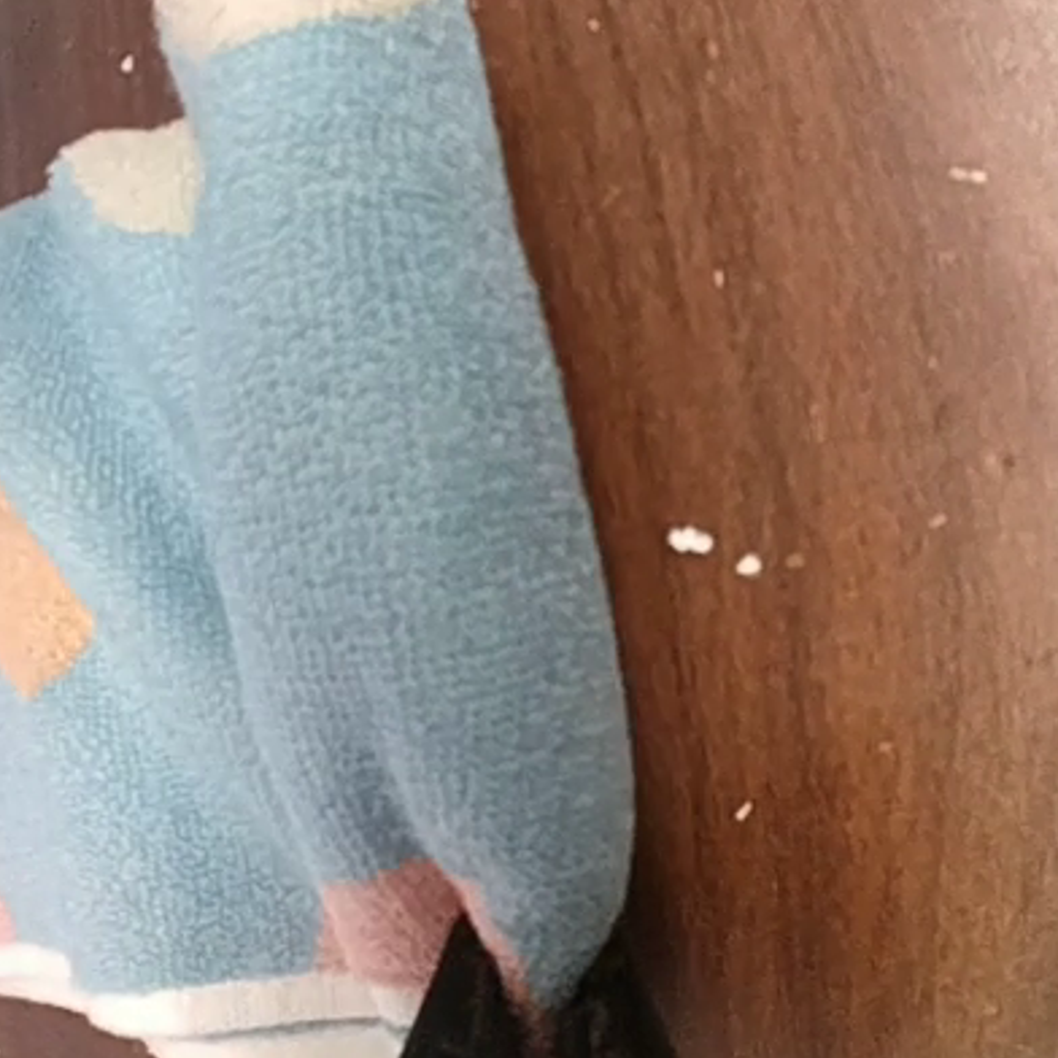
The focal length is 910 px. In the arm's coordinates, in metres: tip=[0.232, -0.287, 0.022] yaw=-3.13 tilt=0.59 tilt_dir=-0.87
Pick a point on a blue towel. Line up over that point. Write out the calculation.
Blue towel: pixel (174, 524)
Going straight down, the gripper lands at: (583, 910)
Offset right in the image ≈ -0.043 m
Offset up in the image ≈ 0.049 m
Image right, in the arm's axes = (cos(yaw), sin(yaw)) = (cos(-3.13), sin(-3.13)) = (-1.000, -0.012)
Image up, in the arm's axes = (-sin(yaw), cos(yaw)) = (0.012, -1.000)
Move = offset right × image right + offset up × image up = -0.043 × (-1.000, -0.012) + 0.049 × (0.012, -1.000) = (0.044, -0.048) m
New position = tip + move = (0.232, -0.287) + (0.044, -0.048) = (0.276, -0.335) m
Length of the move = √(0.044² + (-0.048)²) = 0.065 m
Lined up before moving (within 0.02 m)? 0.065 ≥ 0.02, so no
